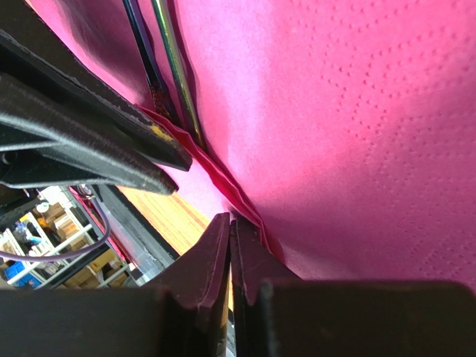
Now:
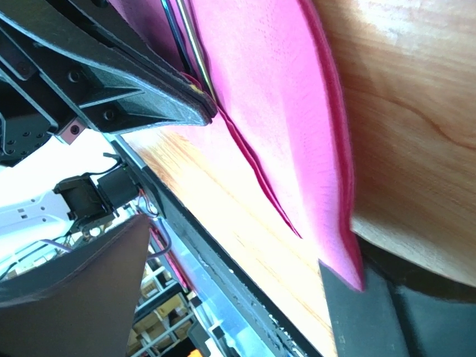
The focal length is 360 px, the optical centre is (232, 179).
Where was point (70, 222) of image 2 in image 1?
out of view
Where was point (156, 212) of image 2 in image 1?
[90, 193]
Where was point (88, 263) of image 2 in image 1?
on the gripper
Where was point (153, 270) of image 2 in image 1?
[83, 226]
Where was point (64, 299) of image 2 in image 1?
on the gripper
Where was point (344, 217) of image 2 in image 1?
moved
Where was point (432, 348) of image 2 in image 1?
on the gripper
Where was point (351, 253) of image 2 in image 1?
on the gripper
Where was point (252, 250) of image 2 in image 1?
hidden
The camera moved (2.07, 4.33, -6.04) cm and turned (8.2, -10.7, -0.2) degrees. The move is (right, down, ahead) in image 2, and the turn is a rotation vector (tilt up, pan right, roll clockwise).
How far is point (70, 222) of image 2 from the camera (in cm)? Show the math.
Same point in image 1: out of view, so can't triangulate
Depth by eye: about 54.8 cm
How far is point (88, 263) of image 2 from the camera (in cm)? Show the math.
Same point in image 1: it moves with the camera, so can't triangulate
Depth by eye: about 9.3 cm
